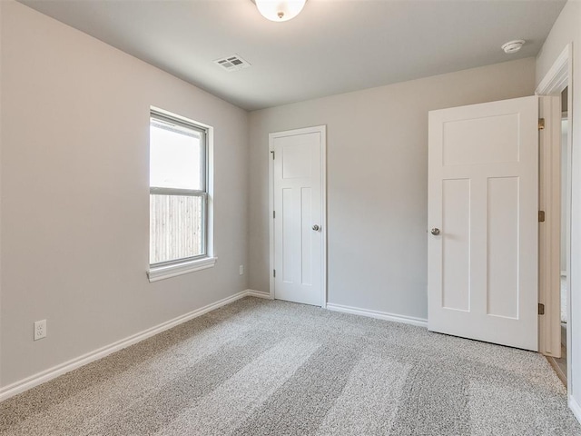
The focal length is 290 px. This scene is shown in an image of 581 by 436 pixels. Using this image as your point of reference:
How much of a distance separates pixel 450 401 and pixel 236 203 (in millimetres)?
2887

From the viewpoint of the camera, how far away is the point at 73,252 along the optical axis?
2123 mm

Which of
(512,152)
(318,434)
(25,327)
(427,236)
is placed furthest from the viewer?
(427,236)

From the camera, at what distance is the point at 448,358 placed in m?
2.25

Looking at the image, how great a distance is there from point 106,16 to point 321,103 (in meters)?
2.15

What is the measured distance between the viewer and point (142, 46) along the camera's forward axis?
92.1 inches

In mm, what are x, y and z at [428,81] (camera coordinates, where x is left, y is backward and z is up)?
(-1346, -2863, 1329)

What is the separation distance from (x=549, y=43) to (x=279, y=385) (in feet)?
10.1

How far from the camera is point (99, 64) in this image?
2262mm

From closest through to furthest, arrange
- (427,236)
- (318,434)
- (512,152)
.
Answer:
(318,434) < (512,152) < (427,236)

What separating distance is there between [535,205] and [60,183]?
139 inches

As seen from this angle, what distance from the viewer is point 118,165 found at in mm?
2408

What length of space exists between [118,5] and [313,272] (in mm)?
2922

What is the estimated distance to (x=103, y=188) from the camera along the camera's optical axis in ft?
7.56

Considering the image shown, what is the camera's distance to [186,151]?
3.20m

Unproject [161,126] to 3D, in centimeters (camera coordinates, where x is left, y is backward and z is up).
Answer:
(128, -290, 90)

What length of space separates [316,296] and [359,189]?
1.35 meters

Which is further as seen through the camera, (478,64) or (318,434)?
(478,64)

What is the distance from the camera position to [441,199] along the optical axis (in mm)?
2641

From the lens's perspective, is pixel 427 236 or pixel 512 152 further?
pixel 427 236

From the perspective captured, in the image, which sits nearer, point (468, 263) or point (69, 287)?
point (69, 287)

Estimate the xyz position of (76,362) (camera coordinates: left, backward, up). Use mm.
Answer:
(1549, -2133, -1049)

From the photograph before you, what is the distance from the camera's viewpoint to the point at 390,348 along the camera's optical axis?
2.43m
